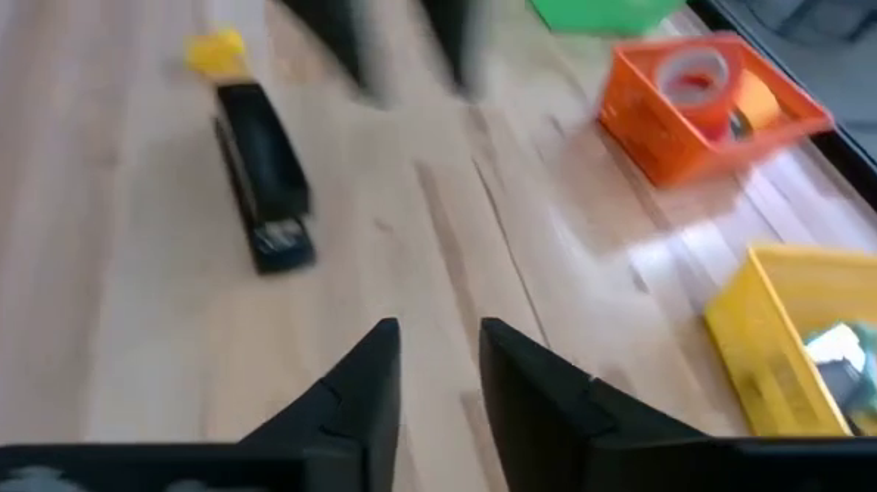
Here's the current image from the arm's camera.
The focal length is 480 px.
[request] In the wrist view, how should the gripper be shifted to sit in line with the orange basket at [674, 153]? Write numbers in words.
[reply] Right: eighteen centimetres, then up: one centimetre
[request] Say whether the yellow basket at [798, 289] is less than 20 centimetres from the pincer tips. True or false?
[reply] False
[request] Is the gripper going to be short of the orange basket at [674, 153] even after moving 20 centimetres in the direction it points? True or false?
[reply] True
